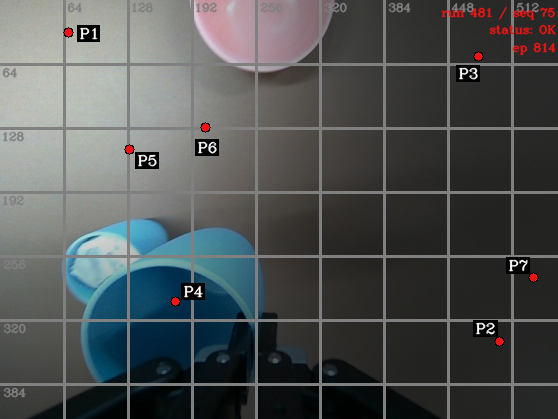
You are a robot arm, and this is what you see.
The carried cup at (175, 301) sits 218mm from the camera.
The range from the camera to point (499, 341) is 452mm.
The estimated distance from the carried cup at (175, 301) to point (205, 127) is 234mm.
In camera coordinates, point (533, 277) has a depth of 433mm.
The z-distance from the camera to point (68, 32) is 369mm.
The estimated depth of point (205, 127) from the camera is 392mm.
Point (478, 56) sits 377mm from the camera.
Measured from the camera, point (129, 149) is 396mm away.
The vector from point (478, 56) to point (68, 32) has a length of 458mm.
